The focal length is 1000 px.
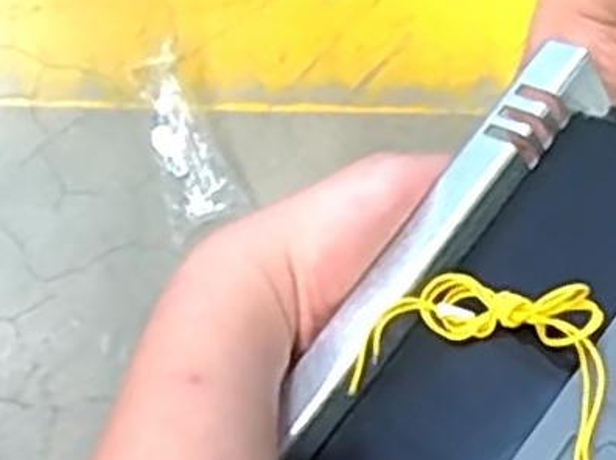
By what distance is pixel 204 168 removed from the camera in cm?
58.3

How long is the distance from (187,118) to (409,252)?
25.4 cm

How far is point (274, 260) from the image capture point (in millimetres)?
366

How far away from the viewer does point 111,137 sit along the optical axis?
0.592 metres

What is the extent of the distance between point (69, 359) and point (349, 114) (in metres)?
0.213

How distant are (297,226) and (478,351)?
8.0cm

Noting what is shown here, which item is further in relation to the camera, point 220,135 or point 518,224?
point 220,135

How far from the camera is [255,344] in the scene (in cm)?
34.9

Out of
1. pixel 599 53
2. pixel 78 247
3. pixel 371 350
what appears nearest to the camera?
pixel 371 350

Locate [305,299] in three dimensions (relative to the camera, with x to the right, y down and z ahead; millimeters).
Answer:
(-1, 26, 372)

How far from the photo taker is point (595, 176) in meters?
0.377

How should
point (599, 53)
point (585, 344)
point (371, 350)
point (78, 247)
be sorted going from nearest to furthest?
point (585, 344)
point (371, 350)
point (599, 53)
point (78, 247)

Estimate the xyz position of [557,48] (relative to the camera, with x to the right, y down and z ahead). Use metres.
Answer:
(0.097, -0.070, 0.392)

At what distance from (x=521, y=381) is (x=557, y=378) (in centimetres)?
1.3

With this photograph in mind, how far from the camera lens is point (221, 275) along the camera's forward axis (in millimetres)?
354

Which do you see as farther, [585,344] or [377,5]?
[377,5]

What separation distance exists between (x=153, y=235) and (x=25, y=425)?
12.7 centimetres

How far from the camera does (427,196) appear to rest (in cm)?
38.6

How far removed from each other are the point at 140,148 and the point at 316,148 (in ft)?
0.338

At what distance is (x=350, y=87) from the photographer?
1.957 feet

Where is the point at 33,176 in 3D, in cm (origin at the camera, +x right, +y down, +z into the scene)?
(-16.0, -3.1, 58.7)

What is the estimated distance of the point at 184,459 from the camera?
0.295 meters

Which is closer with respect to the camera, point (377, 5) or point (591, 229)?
point (591, 229)
